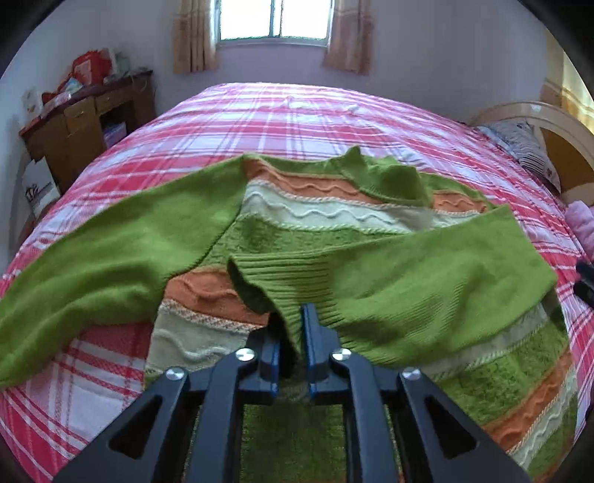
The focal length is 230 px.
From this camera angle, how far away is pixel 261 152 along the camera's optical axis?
0.864 feet

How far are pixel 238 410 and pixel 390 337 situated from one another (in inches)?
3.39

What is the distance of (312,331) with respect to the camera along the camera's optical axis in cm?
9.0

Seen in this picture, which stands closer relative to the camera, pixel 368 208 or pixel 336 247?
pixel 336 247

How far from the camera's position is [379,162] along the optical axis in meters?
0.242

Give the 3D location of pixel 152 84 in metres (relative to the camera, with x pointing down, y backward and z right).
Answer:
(-1.406, -1.242, -1.155)

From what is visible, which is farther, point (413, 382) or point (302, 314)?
point (302, 314)

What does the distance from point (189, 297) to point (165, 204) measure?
10.6 cm

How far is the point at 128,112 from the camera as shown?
3.835 ft

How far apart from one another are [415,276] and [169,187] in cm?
21.8

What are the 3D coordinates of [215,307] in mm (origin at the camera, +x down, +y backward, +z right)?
(28, -112, -39)

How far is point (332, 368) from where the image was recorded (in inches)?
2.88

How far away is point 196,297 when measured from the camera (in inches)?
4.36

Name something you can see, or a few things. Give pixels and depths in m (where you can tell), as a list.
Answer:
- window (274, 18)
- pillow (524, 145)
- wooden desk (85, 119)
- green sweater (316, 237): 0.162 m

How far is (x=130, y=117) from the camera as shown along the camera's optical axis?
120.6cm

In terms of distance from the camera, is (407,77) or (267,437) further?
(407,77)

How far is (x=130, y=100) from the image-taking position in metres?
1.105

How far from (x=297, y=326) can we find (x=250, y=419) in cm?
5.0
